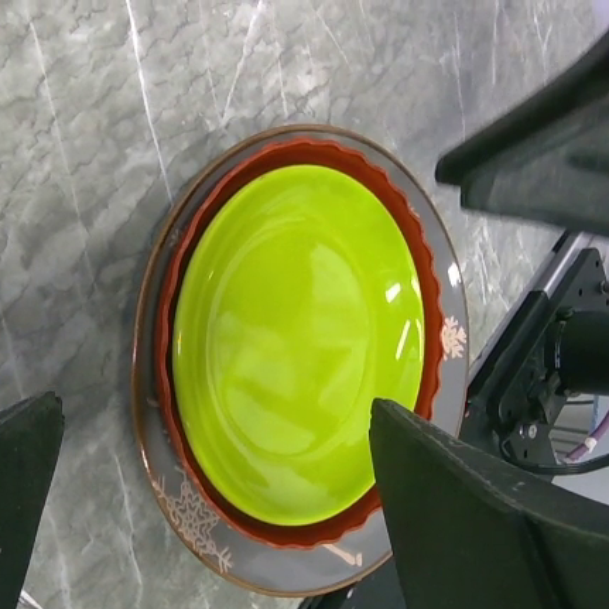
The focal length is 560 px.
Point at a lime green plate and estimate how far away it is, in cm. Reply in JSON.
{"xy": [300, 324], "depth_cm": 24.6}
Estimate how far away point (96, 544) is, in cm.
21.3
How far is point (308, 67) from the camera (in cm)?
27.2
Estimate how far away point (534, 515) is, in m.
0.07
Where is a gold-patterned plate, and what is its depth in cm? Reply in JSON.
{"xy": [262, 568], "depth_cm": 23.2}
